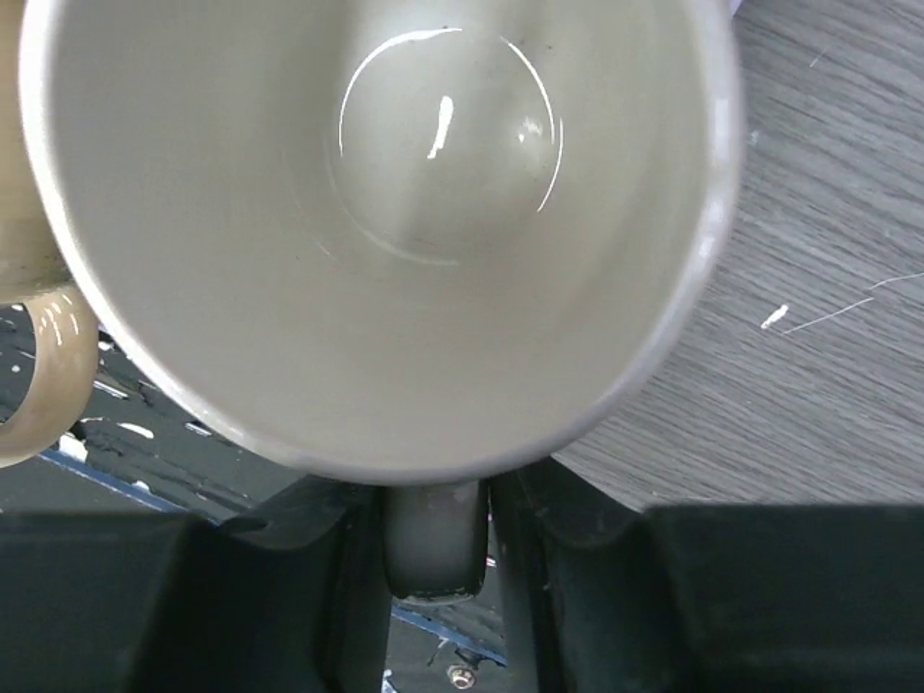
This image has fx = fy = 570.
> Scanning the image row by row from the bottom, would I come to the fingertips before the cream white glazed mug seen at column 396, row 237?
yes
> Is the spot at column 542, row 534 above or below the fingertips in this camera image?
below
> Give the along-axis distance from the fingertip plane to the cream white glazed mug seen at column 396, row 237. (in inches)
1.1 inches
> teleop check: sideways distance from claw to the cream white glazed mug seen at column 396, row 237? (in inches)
left: 0.5 inches
